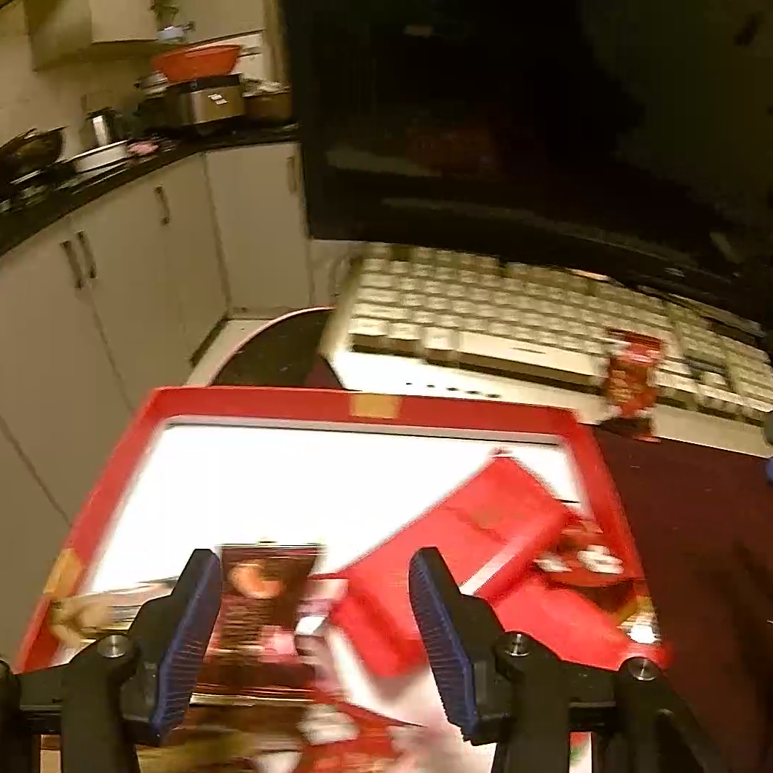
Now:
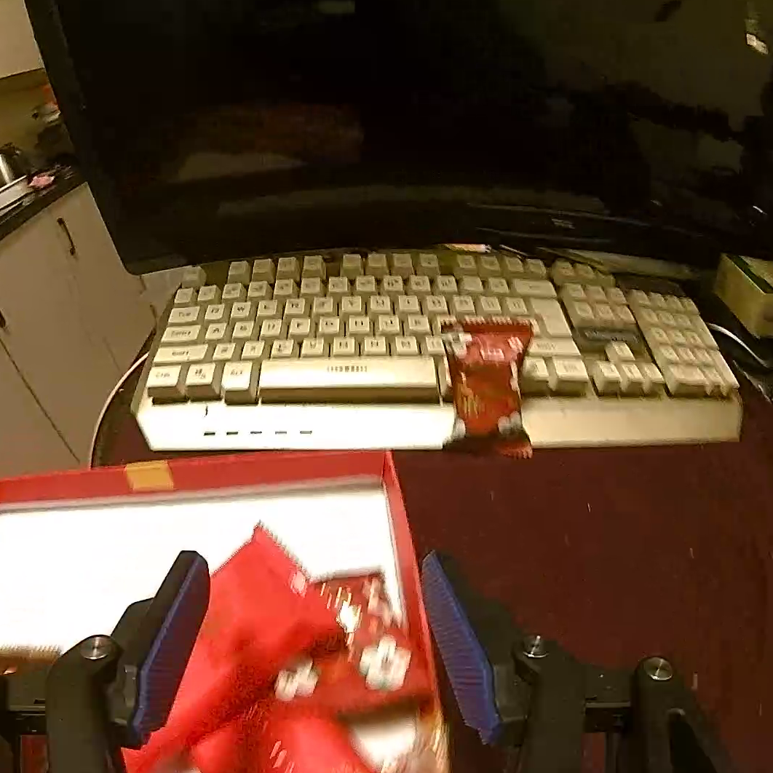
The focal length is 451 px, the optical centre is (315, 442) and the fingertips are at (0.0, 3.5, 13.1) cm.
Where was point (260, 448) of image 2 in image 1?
[469, 399]
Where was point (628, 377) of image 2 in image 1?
[721, 399]
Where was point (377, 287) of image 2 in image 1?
[540, 293]
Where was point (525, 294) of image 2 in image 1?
[650, 322]
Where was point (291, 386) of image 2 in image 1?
[487, 355]
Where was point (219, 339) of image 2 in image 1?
[417, 306]
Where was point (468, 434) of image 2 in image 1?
[619, 417]
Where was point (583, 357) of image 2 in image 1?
[690, 378]
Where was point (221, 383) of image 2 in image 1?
[424, 342]
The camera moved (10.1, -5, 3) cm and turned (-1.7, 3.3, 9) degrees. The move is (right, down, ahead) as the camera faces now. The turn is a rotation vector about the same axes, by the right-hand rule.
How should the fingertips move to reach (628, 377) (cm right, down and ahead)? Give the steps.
In image 1: (721, 399)
Lens distortion: too large to triangulate
Depth ~ 23.2 cm
Right of the camera ~ 19.8 cm
Down from the camera ~ -4.1 cm
From the fingertips = (right, down, depth) - fingertips = (19.8, -4.1, 23.2) - (0.0, 3.5, 13.1) = (19.8, -7.6, 10.1) cm
Between the fingers? no
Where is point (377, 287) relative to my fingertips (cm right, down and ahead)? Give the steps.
In image 1: (540, 293)
Lens distortion: too large to triangulate
Depth ~ 29.7 cm
Right of the camera ~ 4.3 cm
Down from the camera ~ -10.8 cm
From the fingertips = (right, down, depth) - fingertips = (4.3, -10.8, 29.7) - (0.0, 3.5, 13.1) = (4.3, -14.3, 16.6) cm
Between the fingers? no
